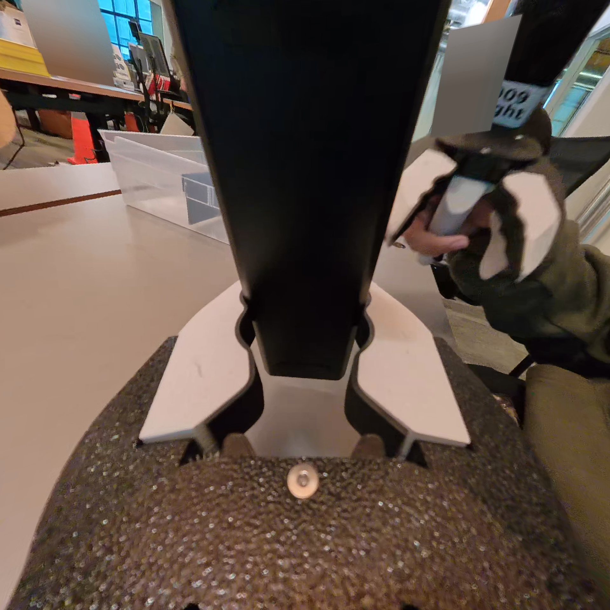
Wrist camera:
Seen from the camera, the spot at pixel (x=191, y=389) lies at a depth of 7.1 cm.
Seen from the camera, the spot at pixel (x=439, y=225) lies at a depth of 22.8 cm.
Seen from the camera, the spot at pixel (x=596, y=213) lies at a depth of 277.2 cm.
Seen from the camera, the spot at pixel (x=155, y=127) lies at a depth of 366.8 cm.
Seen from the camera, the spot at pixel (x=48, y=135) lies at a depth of 337.4 cm.
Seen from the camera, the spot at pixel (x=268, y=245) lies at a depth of 8.2 cm.
